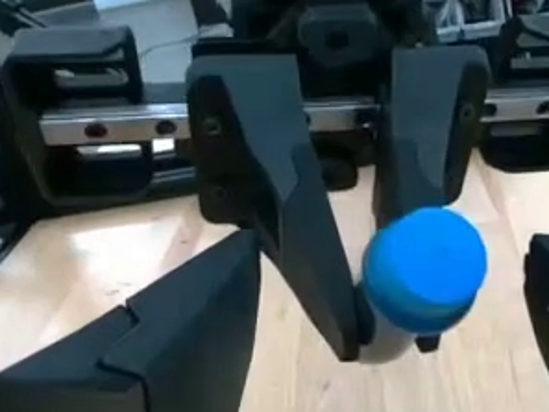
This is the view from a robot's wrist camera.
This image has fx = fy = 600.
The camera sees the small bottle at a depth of 9.2 centimeters.
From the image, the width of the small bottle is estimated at 1.9 centimeters.
